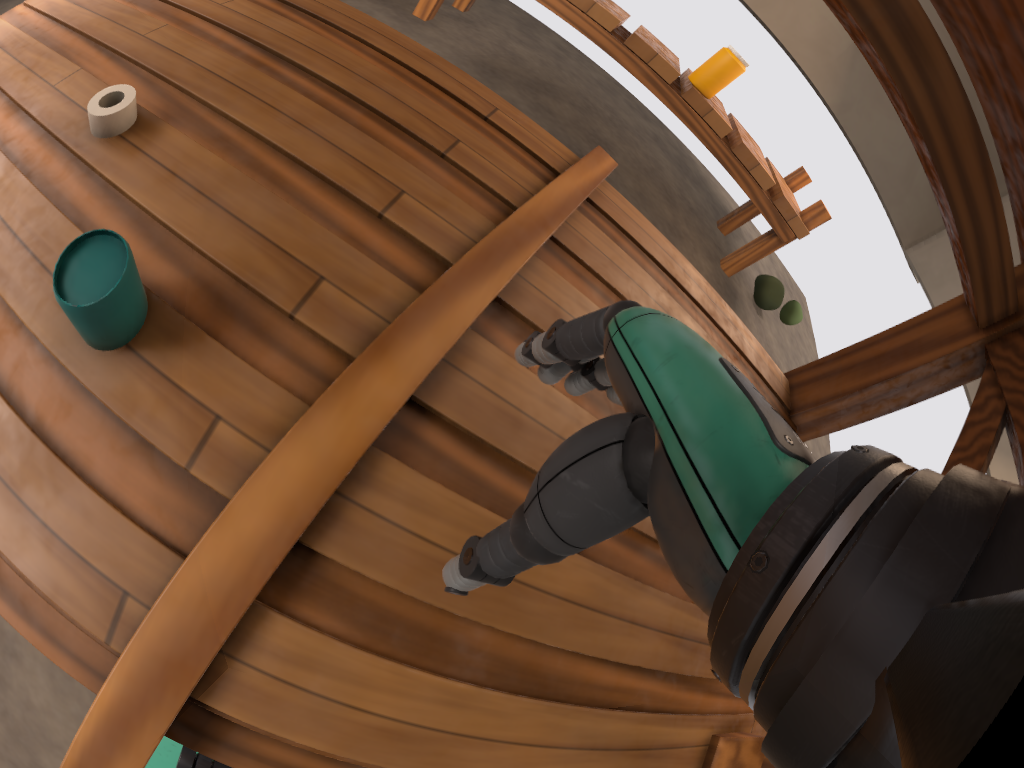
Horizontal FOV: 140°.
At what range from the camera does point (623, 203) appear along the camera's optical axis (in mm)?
612

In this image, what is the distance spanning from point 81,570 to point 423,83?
639 millimetres

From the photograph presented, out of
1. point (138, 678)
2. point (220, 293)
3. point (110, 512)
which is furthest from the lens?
point (220, 293)

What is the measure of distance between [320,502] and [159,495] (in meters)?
0.114

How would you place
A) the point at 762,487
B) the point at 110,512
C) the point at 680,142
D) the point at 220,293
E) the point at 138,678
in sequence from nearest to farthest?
1. the point at 762,487
2. the point at 138,678
3. the point at 110,512
4. the point at 220,293
5. the point at 680,142

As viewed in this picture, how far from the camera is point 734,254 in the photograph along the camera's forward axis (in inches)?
77.29

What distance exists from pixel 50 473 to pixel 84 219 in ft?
0.677

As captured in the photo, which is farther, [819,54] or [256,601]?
[819,54]

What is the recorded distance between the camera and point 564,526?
0.106 m

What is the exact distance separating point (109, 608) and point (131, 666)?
3.9 cm

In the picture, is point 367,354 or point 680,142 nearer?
point 367,354

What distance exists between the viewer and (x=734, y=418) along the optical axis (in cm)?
8.1

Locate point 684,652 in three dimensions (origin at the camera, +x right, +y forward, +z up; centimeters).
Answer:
(19.5, 38.0, -30.4)

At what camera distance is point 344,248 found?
321 millimetres

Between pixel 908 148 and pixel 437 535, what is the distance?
3.725 meters

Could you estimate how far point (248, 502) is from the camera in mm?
213

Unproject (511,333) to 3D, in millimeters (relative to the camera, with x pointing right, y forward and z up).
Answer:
(0, 400, 48)

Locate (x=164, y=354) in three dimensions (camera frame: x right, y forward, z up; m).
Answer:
(-0.236, 0.217, 0.020)

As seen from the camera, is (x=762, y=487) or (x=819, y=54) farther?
(x=819, y=54)

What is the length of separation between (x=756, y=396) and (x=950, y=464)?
2.456 ft

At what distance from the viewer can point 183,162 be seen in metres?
0.253

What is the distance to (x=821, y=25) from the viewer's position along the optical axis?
4.668 feet

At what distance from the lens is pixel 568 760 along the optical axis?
266 millimetres
